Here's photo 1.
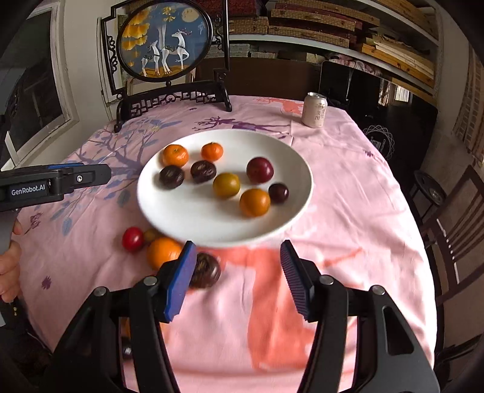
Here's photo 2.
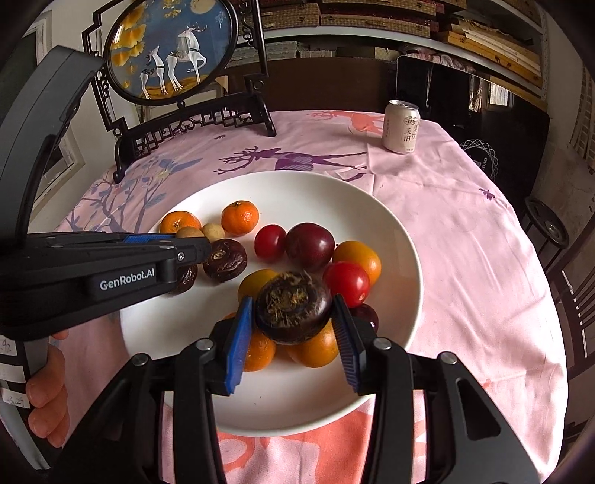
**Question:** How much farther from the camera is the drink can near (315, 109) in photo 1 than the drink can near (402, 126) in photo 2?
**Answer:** 10.2 cm

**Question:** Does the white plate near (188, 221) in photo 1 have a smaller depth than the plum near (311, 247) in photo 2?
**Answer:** no

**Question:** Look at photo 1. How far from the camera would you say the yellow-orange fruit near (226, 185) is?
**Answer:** 23.9 cm

